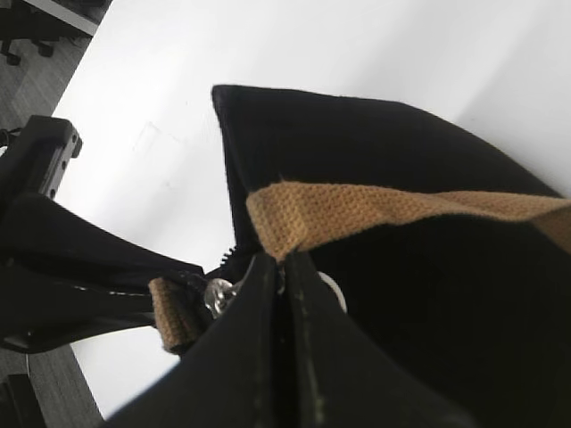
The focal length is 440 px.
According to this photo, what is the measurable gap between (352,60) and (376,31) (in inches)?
1.01

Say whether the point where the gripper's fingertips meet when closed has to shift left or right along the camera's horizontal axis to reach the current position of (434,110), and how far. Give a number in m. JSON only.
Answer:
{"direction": "right", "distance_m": 0.097}

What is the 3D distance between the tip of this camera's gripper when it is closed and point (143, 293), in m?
0.075

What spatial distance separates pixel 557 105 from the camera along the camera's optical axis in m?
0.240

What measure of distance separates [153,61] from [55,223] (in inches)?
14.05

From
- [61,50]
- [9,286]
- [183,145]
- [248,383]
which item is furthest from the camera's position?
[61,50]

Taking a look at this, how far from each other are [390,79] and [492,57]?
6.7cm

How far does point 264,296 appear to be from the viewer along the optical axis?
9.3 cm

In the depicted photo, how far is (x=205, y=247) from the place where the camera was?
391 millimetres

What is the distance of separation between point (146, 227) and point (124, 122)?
0.461 feet

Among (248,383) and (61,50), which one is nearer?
(248,383)

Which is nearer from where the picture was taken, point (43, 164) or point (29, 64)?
point (43, 164)

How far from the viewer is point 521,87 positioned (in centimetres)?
25.3

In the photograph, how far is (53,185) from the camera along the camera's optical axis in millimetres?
225

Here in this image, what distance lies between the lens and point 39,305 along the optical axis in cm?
17.3

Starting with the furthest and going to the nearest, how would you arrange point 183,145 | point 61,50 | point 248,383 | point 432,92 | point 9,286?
point 61,50 > point 183,145 > point 432,92 > point 9,286 > point 248,383

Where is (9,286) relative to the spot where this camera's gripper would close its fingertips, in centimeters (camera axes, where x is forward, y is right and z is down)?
(4.8, -10.6, 0.9)

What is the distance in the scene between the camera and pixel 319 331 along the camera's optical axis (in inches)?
3.19

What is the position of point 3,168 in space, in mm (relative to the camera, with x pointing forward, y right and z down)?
(203, -130, -13)

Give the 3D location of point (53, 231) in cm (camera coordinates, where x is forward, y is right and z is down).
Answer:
(17.9, -9.5, 1.4)

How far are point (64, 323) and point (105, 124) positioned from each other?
0.405 metres

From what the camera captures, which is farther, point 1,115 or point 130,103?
point 1,115

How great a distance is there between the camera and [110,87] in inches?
21.43

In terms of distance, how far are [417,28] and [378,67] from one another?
35 mm

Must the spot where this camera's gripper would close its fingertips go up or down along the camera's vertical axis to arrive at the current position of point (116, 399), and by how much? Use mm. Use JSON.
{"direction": "down", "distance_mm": 167}

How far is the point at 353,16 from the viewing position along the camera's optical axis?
33.7 centimetres

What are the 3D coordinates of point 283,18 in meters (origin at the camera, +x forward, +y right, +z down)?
(0.383, -0.004, -0.156)
